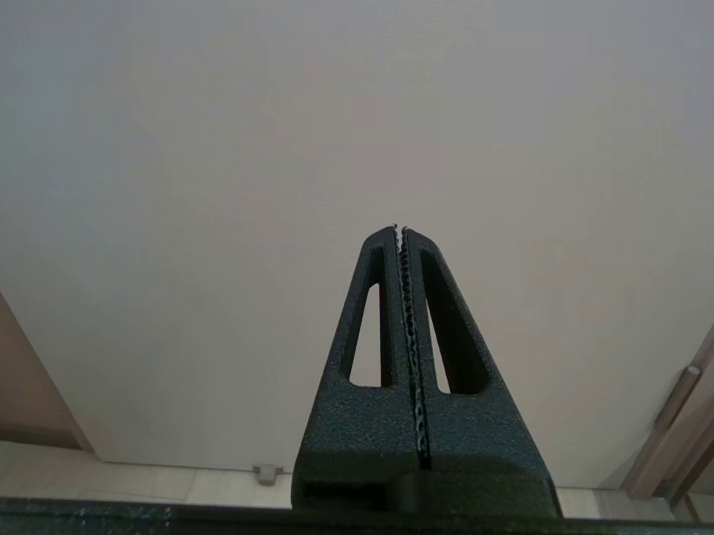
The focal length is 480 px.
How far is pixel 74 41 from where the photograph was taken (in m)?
0.438

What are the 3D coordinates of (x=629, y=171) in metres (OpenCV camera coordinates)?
(0.260, -0.092, 0.457)

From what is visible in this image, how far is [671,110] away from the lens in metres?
0.421

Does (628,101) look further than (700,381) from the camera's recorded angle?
No

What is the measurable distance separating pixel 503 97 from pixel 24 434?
1049mm

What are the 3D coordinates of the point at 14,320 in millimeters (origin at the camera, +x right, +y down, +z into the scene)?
(-512, 80, 706)

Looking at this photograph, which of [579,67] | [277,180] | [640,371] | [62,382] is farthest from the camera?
[62,382]

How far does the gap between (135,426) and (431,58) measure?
2.430ft

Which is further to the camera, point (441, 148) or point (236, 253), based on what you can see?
point (236, 253)

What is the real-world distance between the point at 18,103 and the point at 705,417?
89.2cm

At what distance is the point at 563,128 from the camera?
440 mm

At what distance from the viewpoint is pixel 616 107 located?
1.392 feet

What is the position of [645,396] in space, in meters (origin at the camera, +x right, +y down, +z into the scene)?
(0.386, 0.173, 0.641)

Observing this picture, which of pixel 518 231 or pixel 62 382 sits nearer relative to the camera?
pixel 518 231

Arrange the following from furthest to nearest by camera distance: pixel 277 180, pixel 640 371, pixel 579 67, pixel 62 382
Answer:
pixel 62 382, pixel 640 371, pixel 277 180, pixel 579 67

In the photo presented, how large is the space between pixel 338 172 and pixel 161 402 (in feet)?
1.651

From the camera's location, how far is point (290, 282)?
1.906 ft

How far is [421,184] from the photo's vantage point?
0.488 metres

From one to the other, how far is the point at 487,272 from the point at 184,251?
35.4 centimetres

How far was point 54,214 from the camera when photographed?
1.821ft

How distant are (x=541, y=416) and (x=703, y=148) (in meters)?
0.410

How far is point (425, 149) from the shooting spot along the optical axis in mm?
466

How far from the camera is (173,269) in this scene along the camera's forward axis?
0.586m
